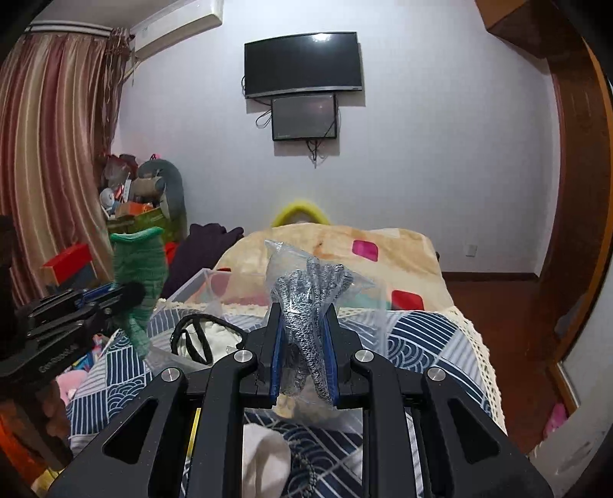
- point (179,175) camera depth: 61 inches.
- point (454,238) camera depth: 56 inches.
- point (300,320) camera depth: 4 inches.
- point (393,410) camera depth: 2 inches.
- point (299,203) camera depth: 60 inches.
